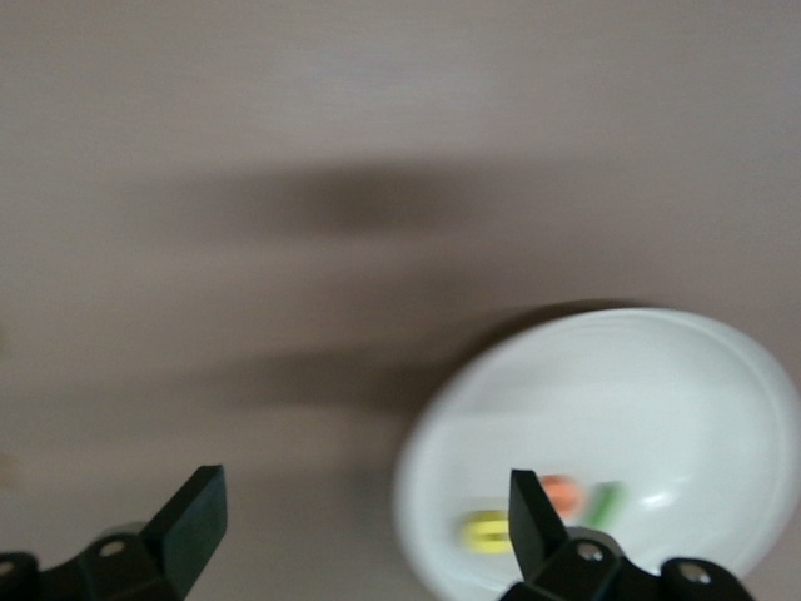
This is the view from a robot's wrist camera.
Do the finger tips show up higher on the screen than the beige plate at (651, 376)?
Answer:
no
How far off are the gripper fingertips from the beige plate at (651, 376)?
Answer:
approximately 162 millimeters
